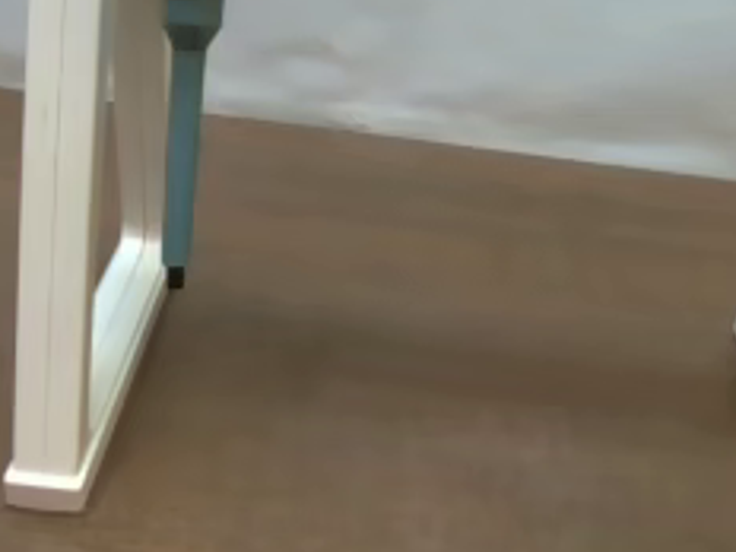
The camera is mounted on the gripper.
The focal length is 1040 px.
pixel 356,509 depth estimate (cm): 35
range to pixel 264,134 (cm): 61
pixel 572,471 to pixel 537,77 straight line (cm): 30
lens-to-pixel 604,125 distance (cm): 63
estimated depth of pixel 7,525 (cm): 33
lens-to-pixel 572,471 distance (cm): 38
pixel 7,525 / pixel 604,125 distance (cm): 43
